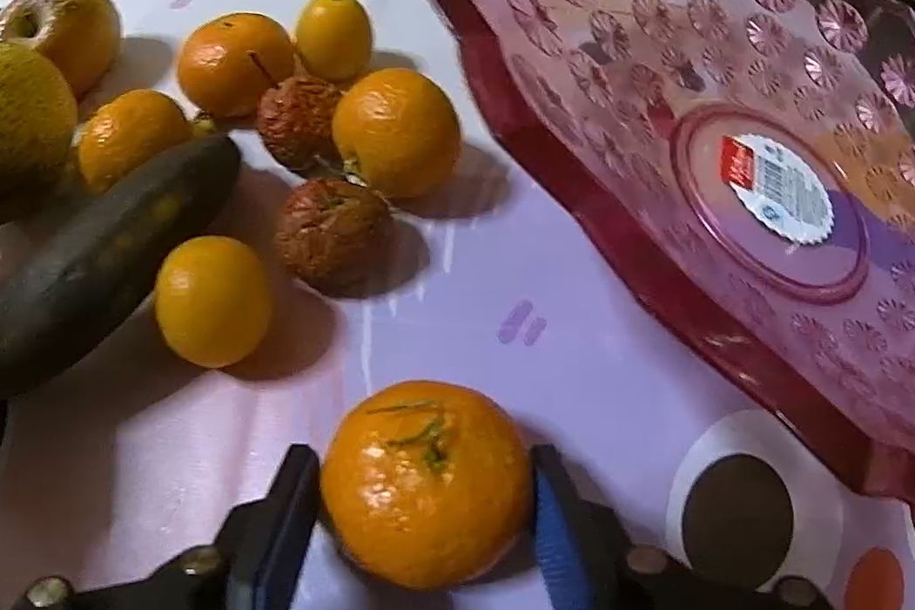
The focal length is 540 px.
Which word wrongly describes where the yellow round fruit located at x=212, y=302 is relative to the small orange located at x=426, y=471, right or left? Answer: right
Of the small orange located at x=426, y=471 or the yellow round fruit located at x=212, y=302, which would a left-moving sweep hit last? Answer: the yellow round fruit
